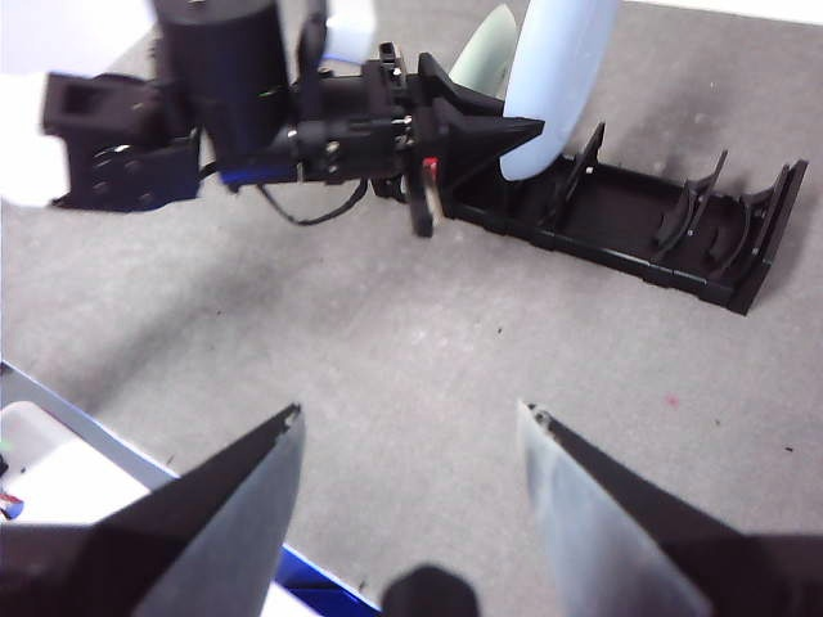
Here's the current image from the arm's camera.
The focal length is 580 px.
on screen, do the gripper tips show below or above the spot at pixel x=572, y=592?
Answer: Above.
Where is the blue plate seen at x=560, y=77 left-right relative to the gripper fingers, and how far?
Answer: 89 mm to the right.
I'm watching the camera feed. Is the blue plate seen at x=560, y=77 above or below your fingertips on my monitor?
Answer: Above.
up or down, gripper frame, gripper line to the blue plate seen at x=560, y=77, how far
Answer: 74 mm up.
